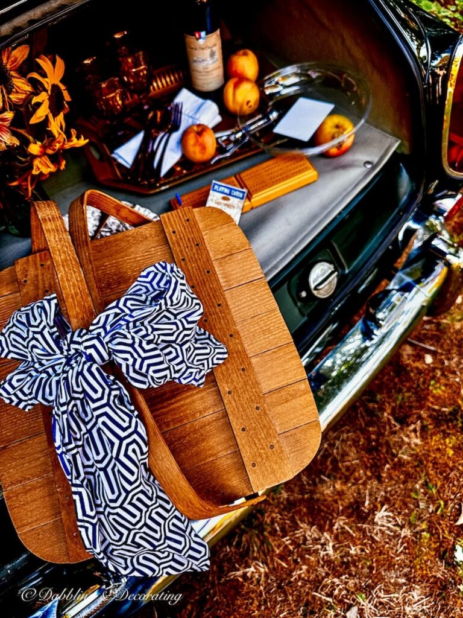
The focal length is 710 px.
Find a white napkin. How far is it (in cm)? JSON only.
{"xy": [174, 146], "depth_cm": 120.3}
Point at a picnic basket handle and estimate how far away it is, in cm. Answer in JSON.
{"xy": [155, 437], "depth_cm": 81.4}
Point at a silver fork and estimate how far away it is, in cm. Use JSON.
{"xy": [167, 137], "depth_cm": 121.4}
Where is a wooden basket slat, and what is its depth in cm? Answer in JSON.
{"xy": [237, 359], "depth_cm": 91.4}
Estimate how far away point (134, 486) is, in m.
0.812
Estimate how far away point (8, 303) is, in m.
0.938
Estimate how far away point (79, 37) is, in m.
1.200
